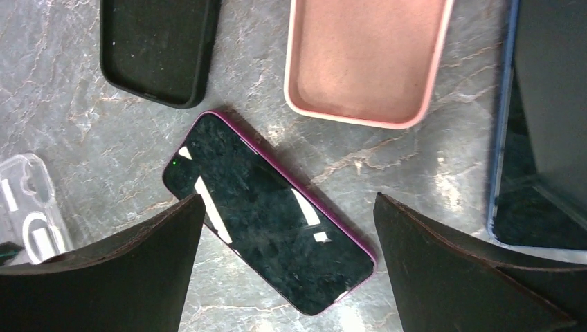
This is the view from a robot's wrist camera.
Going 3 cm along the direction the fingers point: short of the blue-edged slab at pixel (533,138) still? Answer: no
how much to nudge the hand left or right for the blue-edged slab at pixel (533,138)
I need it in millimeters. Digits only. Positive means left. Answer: -117
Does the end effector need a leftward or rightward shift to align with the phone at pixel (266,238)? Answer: left
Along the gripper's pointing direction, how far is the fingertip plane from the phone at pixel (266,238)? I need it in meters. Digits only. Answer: 0.007
